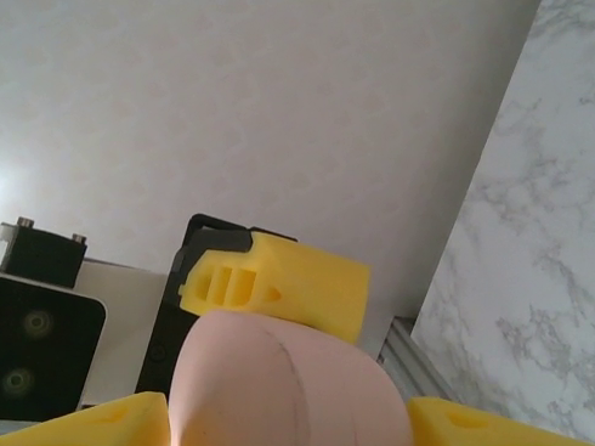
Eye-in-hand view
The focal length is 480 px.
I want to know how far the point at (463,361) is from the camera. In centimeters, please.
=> 60.4 cm
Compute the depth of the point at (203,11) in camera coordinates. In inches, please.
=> 24.0 in
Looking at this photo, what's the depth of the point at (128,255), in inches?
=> 26.6 in
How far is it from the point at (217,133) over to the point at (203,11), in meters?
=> 0.153 m
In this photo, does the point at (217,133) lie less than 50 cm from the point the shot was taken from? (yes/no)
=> No
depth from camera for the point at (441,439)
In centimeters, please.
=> 7.3 cm
